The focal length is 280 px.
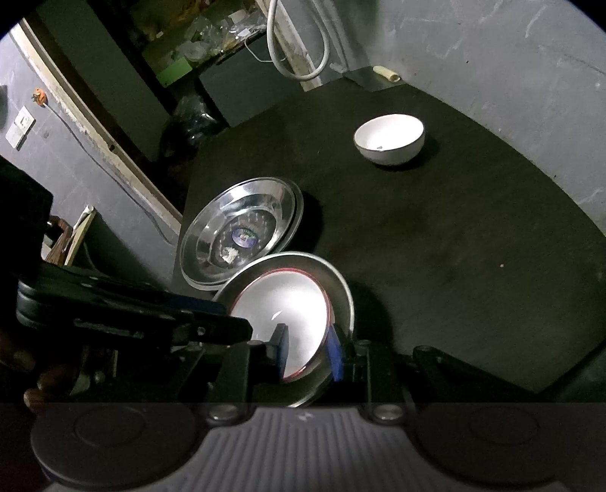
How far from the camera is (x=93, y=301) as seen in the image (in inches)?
3.57

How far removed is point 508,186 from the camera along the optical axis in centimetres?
23.1

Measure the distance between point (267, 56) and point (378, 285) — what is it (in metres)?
1.195

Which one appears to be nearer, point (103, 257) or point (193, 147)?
point (103, 257)

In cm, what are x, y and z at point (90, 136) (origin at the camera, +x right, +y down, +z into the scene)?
(-77.2, -45.1, 70.2)

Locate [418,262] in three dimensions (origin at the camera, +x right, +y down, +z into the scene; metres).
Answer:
(0.097, 0.000, 0.233)

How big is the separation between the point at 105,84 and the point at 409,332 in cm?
200.1

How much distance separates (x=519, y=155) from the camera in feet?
0.802

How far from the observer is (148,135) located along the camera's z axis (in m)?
1.510

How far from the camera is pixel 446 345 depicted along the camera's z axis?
18.4cm

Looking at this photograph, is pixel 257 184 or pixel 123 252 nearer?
pixel 257 184

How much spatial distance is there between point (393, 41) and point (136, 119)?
1.707m

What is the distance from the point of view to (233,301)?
0.198 metres

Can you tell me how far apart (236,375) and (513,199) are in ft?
0.938

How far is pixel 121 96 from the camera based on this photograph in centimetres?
127.3

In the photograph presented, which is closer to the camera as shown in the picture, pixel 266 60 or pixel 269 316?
pixel 269 316

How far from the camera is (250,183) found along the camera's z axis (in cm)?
35.7

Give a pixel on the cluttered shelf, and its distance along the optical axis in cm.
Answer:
(197, 49), 138.4 cm
